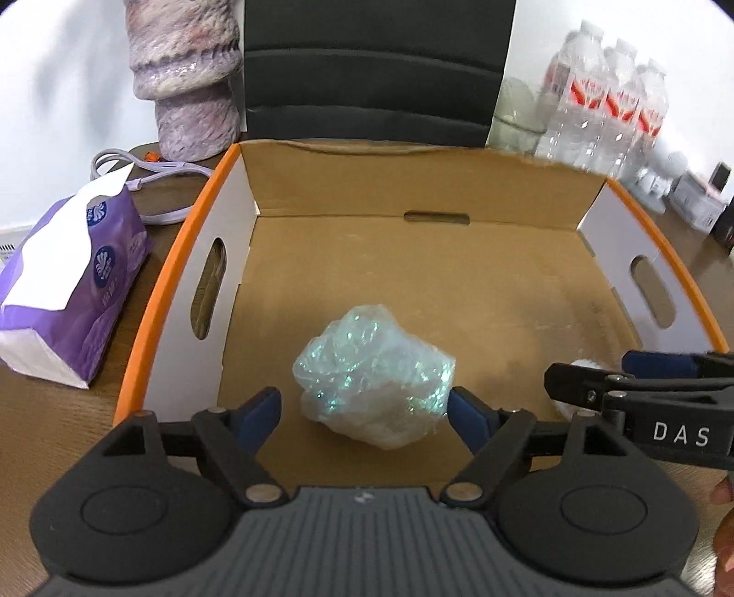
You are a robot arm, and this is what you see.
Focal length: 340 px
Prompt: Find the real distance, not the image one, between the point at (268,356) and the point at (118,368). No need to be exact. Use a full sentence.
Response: The distance from the point at (268,356) to the point at (118,368) is 0.11 m.

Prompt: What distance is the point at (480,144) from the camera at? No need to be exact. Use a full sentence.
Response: The point at (480,144) has a depth from the camera of 0.32 m.

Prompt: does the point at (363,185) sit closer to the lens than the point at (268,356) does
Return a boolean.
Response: False

